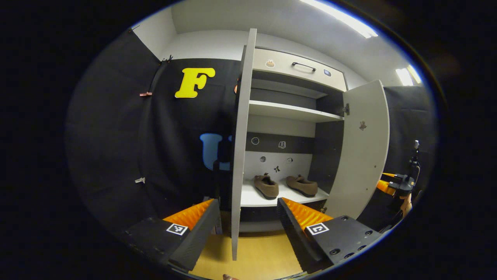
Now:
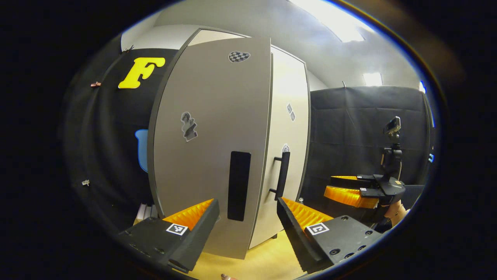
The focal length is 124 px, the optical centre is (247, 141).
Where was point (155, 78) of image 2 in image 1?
[212, 88]
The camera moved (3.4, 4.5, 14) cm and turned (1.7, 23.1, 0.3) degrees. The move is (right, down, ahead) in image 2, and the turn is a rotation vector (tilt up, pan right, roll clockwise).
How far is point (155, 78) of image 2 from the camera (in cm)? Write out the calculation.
Match in image 1: (212, 88)
Lens distortion: too large to triangulate
Estimated depth ≈ 58.7 cm
